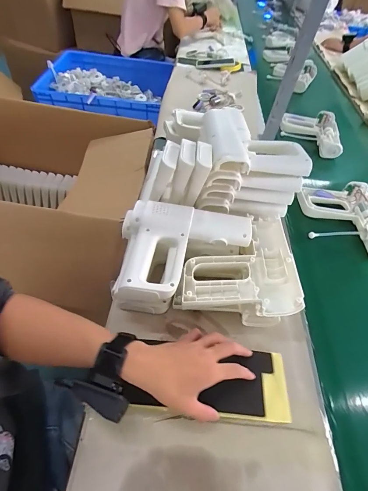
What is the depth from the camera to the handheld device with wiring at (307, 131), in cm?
93.6
